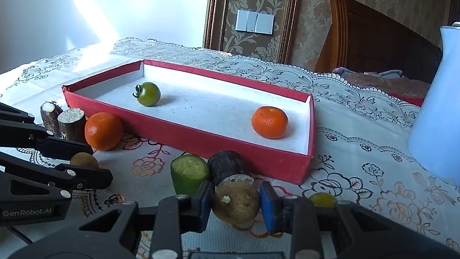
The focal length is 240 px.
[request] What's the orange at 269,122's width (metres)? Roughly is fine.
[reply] 0.04
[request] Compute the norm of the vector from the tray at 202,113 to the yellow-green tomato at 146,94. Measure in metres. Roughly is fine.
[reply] 0.08
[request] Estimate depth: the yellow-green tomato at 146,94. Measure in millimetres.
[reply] 315
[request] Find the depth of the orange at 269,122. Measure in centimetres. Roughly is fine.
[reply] 28
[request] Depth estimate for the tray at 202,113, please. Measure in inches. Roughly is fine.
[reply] 13
